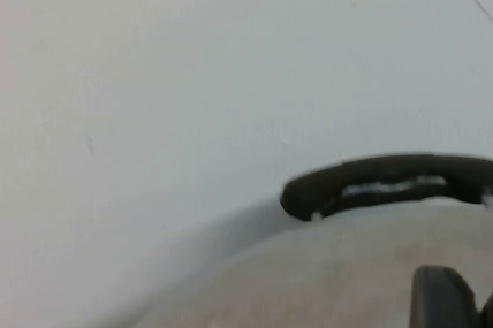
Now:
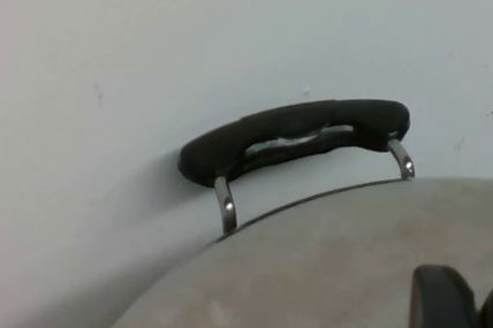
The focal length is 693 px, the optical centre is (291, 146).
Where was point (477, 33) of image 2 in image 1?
[447, 92]
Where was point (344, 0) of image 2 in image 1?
[322, 61]
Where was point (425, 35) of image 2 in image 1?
[398, 93]
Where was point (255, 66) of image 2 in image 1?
[238, 121]
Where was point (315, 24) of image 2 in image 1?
[294, 83]
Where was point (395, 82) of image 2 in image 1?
[371, 137]
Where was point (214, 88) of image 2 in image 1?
[200, 141]
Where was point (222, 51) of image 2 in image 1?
[208, 106]
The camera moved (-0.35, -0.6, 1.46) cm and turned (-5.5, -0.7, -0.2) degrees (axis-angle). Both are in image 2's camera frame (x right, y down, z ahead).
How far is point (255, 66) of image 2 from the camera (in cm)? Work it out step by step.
In image 1: (238, 121)
Lens distortion: small
Corrected for the turn = (238, 121) rotated by (5.5, 0.7, 0.2) degrees = (246, 54)
Shift in y = 54 - 66 = -12 px
Pixels from centre = 54 - 146 = -92 px
Depth = (focal length * move down - pixels from centre * move ahead) / shift = (693 * (-0.6) - (-92) * 1.46) / (-12) = (-415.8 - (-134.32)) / (-12) = -281.48 / (-12) = 23.5 cm
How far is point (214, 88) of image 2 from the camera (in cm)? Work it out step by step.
In image 1: (200, 141)
Lens distortion: small
Corrected for the turn = (200, 141) rotated by (5.5, 0.7, 0.2) degrees = (208, 74)
Shift in y = 74 - 88 = -14 px
Pixels from centre = 74 - 146 = -72 px
Depth = (focal length * move down - pixels from centre * move ahead) / shift = (693 * (-0.6) - (-72) * 1.46) / (-14) = (-415.8 - (-105.12)) / (-14) = -310.68 / (-14) = 22.2 cm
